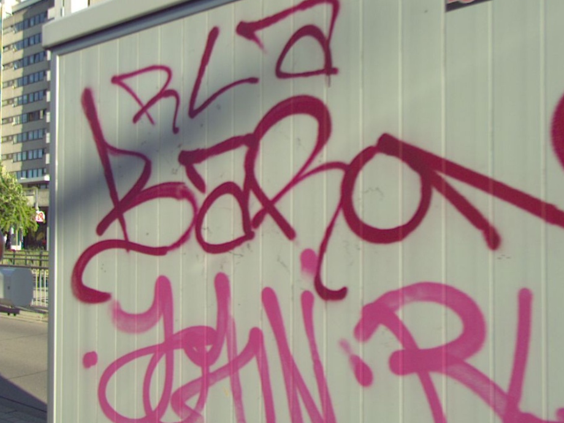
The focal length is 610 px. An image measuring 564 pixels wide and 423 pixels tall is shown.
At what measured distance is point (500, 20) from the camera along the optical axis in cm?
134

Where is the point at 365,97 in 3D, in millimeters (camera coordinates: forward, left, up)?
(1392, -175, 243)

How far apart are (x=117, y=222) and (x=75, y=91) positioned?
682mm

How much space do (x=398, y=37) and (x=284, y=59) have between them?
420 mm

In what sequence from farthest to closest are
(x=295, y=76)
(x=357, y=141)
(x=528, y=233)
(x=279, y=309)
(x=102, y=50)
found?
(x=279, y=309) > (x=102, y=50) > (x=295, y=76) > (x=357, y=141) > (x=528, y=233)

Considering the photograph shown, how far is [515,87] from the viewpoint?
1.32 m

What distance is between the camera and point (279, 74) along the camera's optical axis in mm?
1711

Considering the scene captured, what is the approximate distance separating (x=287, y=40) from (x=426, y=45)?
0.36 meters

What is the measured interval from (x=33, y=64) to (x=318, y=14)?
1.14m

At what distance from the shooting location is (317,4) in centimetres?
147

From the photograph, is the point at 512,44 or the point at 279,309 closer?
the point at 512,44

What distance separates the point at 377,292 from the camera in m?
17.8

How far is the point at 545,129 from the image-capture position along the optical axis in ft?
4.26

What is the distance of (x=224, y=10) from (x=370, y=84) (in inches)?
21.4

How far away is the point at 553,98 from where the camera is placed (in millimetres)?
1308

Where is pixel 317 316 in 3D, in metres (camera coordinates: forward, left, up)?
(9.60, -0.52, -1.57)

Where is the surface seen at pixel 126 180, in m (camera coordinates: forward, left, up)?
(1.76, 0.46, 0.09)

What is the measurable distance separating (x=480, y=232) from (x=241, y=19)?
803 mm

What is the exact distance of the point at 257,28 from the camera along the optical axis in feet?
5.38

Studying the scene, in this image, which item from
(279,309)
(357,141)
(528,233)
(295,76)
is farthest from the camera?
(279,309)

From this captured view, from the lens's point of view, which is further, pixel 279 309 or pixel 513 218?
pixel 279 309

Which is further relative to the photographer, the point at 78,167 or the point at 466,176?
the point at 78,167

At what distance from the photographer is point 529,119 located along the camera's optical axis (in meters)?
1.32
